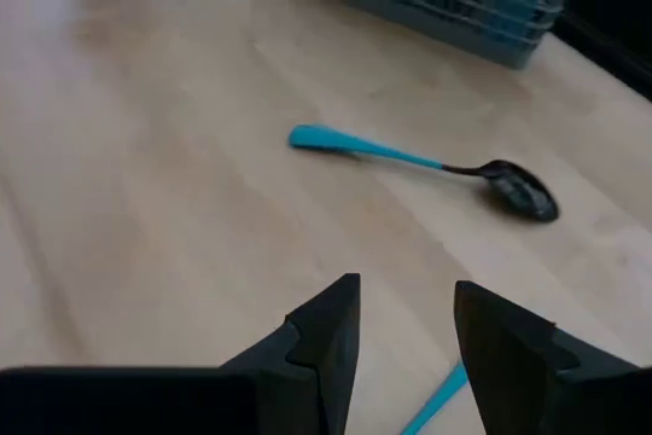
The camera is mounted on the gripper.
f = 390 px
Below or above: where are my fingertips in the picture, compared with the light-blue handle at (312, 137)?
In the picture, the fingertips are below the light-blue handle at (312, 137).
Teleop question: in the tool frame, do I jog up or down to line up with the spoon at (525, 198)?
In gripper coordinates, the vertical direction toward the spoon at (525, 198) is down.
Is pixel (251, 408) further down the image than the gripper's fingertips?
Yes.
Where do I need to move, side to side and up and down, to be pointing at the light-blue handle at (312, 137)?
Move the gripper 5.4 cm to the left and 1.4 cm up.
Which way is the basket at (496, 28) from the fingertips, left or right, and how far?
Roughly 10.0 cm to the right for the basket at (496, 28).
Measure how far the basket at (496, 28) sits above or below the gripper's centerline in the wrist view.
9.5 cm up in the wrist view.
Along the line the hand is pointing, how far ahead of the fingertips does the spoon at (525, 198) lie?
Something like 16.0 cm.
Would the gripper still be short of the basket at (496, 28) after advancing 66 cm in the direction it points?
No.
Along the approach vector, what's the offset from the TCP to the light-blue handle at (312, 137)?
Something like 17.9 cm.
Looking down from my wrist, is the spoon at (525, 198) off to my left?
No.
